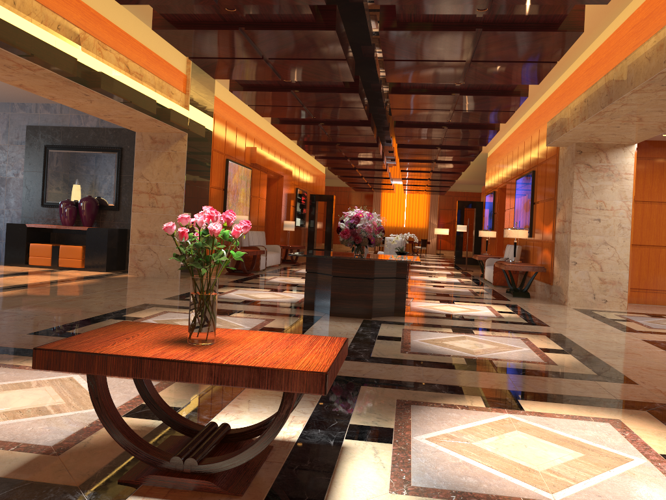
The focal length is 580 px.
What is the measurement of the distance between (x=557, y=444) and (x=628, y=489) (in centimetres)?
52

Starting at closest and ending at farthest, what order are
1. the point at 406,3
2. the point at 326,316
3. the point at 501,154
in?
the point at 406,3 → the point at 326,316 → the point at 501,154

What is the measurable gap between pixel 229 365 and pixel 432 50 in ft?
18.7

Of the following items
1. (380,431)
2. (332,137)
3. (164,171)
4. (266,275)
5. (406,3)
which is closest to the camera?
(380,431)

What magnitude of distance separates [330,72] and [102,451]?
255 inches

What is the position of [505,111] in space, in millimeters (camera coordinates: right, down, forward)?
(2995, -2008, 9994)

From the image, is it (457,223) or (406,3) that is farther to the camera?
(457,223)

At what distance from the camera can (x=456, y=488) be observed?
2414 mm

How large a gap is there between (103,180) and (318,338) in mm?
10658

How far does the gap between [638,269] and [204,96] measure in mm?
8912

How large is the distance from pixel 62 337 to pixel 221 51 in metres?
4.11

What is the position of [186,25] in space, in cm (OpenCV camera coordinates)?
(-170, -233, 666)

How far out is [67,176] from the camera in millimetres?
12278

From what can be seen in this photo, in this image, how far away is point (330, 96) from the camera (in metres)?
9.56

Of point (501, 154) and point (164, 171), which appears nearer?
point (164, 171)

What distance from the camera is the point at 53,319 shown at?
5851 millimetres

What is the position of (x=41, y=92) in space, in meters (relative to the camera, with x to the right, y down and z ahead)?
(-4.01, -1.84, 7.92)

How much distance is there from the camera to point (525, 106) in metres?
13.4

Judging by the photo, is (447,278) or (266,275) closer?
(266,275)

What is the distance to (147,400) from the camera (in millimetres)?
2719

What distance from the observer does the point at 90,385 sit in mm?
2374

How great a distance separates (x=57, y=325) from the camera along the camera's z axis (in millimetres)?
5581

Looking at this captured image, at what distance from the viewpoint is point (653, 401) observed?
3.95 m
